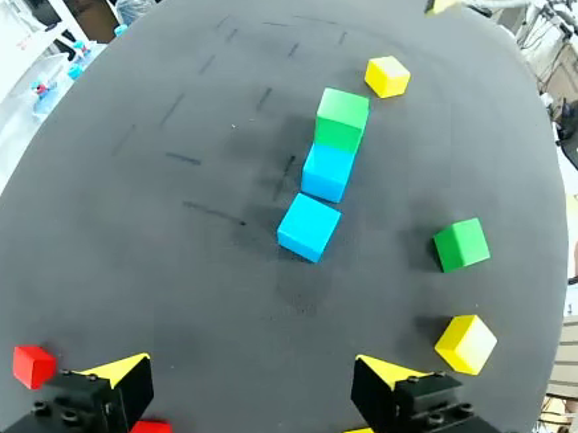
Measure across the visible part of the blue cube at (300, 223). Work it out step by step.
Physical size ≈ 3.0 cm
Edge pixels: (285, 216), (329, 238)
Size in the image = √((329 - 285)² + (238 - 216)²) = 49 px
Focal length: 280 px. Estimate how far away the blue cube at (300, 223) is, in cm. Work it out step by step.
Depth = focal length × physical size / size in the image = 280 × 3.0 / 49 = 17.1 cm
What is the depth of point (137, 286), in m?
0.200
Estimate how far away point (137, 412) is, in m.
0.086
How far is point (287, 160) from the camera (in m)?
0.211
